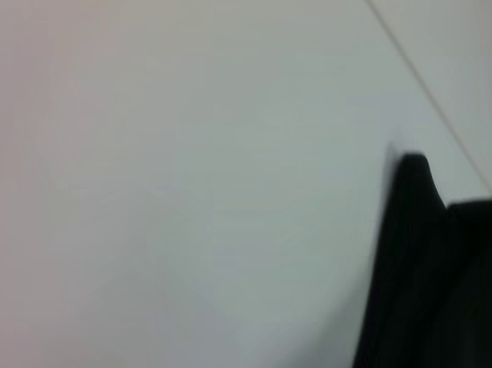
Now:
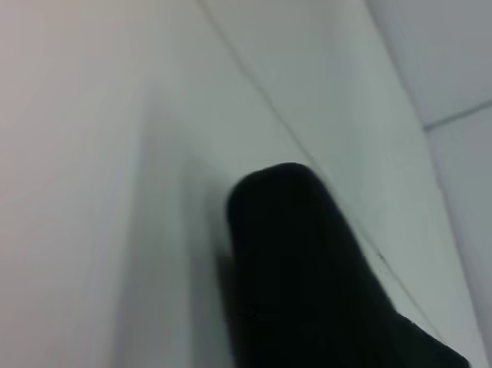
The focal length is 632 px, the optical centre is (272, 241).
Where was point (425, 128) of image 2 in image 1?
out of view
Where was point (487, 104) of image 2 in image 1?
out of view
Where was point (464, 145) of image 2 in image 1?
out of view
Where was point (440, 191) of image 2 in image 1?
out of view
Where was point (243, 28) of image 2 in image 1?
out of view
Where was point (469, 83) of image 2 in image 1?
out of view
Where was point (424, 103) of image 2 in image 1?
out of view
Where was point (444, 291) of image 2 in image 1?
out of view
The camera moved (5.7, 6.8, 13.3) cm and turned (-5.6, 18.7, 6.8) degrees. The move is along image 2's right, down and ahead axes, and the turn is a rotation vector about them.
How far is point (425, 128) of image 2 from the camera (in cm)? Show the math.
Match in image 1: out of view, so can't triangulate
Depth ≈ 107.1 cm
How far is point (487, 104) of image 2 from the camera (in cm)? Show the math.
Match in image 1: out of view, so can't triangulate
Depth ≈ 103.9 cm
